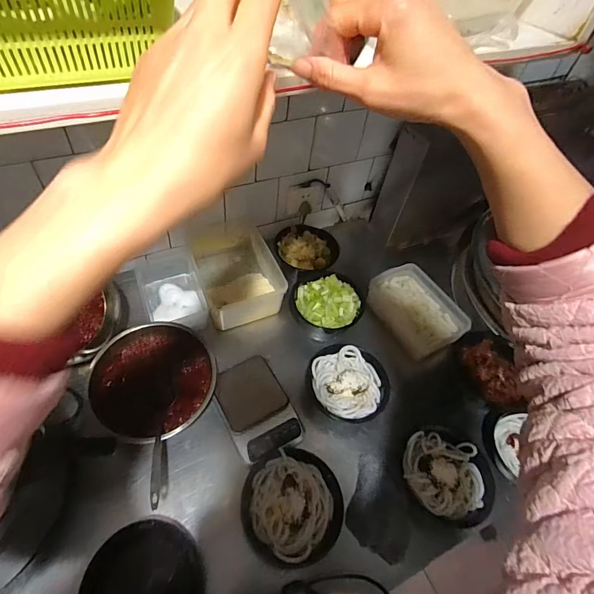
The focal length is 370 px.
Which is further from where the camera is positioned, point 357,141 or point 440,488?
point 357,141

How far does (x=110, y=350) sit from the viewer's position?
0.757 m

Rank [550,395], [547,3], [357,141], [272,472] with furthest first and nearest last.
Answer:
[357,141]
[272,472]
[547,3]
[550,395]

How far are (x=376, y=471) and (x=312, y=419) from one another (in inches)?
6.74

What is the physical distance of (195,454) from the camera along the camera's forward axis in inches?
28.80

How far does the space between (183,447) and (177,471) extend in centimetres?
4.3

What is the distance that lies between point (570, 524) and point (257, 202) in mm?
927

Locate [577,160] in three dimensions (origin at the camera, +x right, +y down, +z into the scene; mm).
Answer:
(983, -490, 1348)

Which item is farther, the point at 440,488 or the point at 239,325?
the point at 239,325

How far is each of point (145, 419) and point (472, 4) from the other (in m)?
0.866

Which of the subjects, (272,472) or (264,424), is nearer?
(272,472)

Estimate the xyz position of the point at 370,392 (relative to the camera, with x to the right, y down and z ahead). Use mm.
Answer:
(153, 201, 827)

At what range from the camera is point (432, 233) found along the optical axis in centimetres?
120.6

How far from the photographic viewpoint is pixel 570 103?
1.094m

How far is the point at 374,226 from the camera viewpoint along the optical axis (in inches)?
50.48

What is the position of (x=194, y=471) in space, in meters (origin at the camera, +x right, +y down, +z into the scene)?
(-0.200, 0.329, 0.722)

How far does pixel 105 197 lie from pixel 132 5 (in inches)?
8.94

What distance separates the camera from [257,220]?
3.456ft

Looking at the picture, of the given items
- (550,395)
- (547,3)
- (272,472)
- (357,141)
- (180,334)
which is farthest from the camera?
(357,141)

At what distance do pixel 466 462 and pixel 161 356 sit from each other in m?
0.660

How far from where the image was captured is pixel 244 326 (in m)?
0.919

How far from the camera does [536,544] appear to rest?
9.51 inches

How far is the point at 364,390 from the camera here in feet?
2.703
